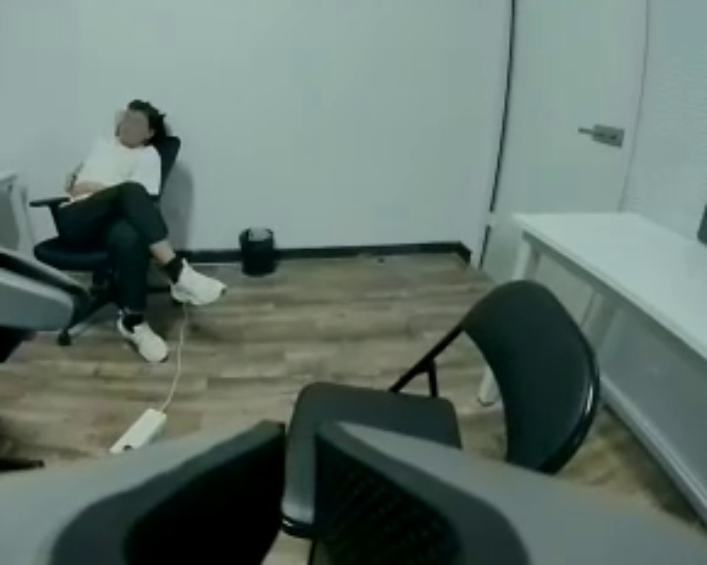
Q: How far does the camera sit from pixel (x=566, y=79)? Give it in centimetres.
A: 151 centimeters
Q: Is it pixel (x=305, y=6) or pixel (x=237, y=217) that's farther from the camera?
A: pixel (x=237, y=217)
Q: Can you tell me whether pixel (x=1, y=298) or pixel (x=232, y=410) is closer to the camera?
A: pixel (x=1, y=298)
Q: quick q: pixel (x=1, y=283) farther from cam than pixel (x=103, y=35)?
A: no
Q: Kindly provide the distance between pixel (x=232, y=410) and pixel (x=1, y=298). Give it in centimetres.
A: 128 centimeters
